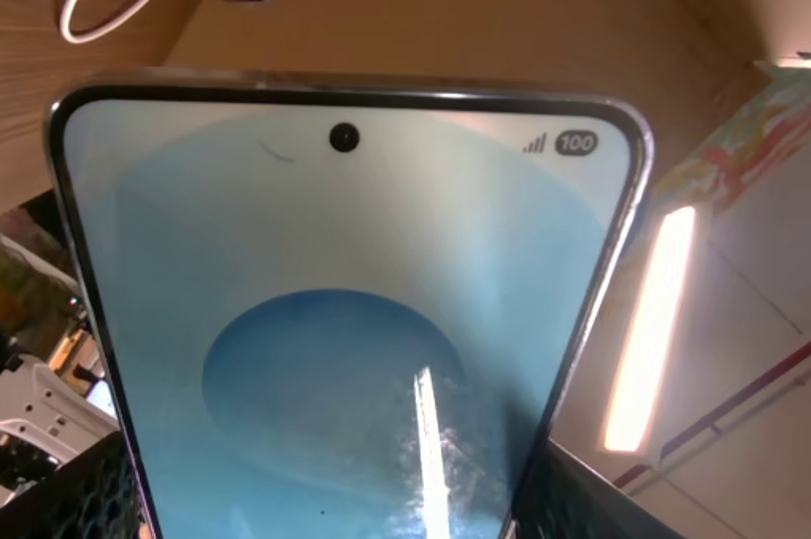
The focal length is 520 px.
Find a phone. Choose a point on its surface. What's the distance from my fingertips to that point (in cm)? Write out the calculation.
Where the fingertips would meet: at (325, 459), depth ≈ 9.5 cm
Phone: at (346, 237), depth ≈ 6.6 cm
Ahead = object depth − fingertip depth = 6.6 − 9.5 = -2.9 cm
Right of the fingertips ≈ 0.3 cm
Down from the fingertips ≈ -3.9 cm
Total distance = √(ahead² + right² + down²) = √((-2.9)² + 0.3² + (-3.9)²) = 4.9 cm
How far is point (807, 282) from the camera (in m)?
1.88
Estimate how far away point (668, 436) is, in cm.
191.4
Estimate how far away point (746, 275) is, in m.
2.01
